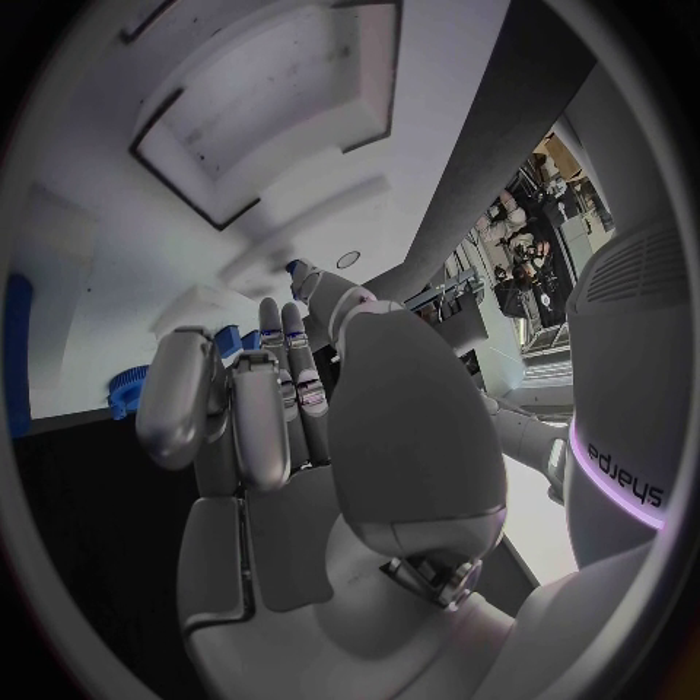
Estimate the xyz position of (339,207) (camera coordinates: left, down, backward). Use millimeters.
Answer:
(3, -66, -103)

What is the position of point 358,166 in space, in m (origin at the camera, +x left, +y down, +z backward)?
(-0.007, -0.076, -0.086)

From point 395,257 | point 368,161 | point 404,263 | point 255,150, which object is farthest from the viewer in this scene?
point 404,263

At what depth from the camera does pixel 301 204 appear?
0.092 metres

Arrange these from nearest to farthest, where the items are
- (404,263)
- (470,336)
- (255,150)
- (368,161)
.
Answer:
(255,150) < (368,161) < (404,263) < (470,336)

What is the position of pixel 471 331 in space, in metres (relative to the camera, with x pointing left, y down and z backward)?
(-0.951, -0.103, -1.286)

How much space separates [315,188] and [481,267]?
3.155 meters

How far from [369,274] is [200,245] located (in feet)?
0.652

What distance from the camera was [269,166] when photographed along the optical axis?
4.9 centimetres

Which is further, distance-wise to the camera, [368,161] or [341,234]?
[341,234]

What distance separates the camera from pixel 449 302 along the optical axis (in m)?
1.337

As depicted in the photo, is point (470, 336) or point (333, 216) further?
point (470, 336)

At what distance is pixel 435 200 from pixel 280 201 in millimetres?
147

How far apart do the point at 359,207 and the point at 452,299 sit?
1487 millimetres

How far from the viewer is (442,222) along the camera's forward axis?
0.204m

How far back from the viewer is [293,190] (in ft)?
0.269

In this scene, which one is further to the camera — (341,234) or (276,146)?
(341,234)

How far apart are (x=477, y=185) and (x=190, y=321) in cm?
28.2

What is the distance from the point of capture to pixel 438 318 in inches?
52.93

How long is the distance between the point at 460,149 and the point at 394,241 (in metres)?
0.101

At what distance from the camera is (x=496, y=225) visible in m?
1.854

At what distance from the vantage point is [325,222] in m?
0.108

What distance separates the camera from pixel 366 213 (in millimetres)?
121
